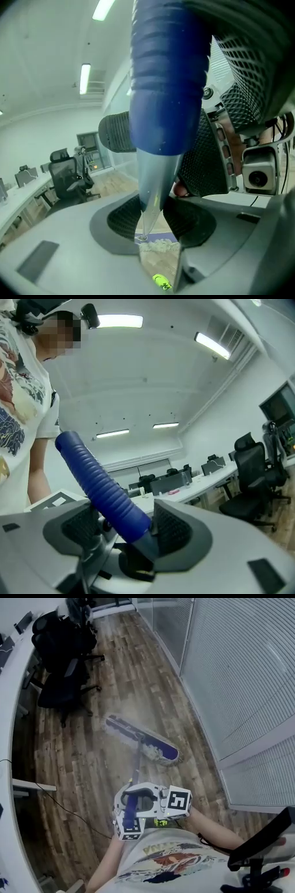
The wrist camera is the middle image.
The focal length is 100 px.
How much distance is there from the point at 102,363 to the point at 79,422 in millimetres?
2289

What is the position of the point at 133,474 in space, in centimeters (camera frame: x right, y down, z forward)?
(-66.5, 142.4, 484.1)

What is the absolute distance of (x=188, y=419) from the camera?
494.8 cm

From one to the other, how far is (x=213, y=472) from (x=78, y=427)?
453.9 cm

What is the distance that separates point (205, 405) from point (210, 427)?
35.01 inches

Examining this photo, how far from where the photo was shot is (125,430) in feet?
11.785

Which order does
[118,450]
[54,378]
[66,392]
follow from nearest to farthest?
[54,378], [66,392], [118,450]

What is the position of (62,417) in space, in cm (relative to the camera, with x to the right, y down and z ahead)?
(-280.1, -105.5, 247.4)

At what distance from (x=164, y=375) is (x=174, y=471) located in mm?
3129

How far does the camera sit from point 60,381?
1558 millimetres

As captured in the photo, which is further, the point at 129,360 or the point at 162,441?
the point at 162,441

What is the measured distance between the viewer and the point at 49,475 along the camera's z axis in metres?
1.882

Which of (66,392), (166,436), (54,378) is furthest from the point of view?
(166,436)

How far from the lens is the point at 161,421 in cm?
485.5

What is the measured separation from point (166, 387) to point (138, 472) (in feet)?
12.901

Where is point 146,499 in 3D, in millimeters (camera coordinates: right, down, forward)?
(15, 885, 1547)

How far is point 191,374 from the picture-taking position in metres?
2.783

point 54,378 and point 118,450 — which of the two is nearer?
point 54,378

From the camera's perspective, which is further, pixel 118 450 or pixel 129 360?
pixel 118 450

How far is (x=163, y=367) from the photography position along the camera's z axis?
237.0cm

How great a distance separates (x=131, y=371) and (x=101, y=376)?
770 mm

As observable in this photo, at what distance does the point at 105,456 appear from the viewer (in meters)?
4.416

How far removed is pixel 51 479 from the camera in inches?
74.70
